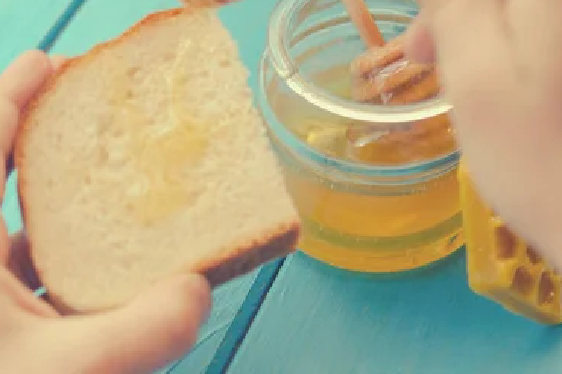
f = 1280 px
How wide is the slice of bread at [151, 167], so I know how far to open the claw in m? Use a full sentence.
The slice of bread at [151, 167] measures 0.107 m across.
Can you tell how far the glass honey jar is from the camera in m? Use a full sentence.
The glass honey jar is at a depth of 0.479 m.
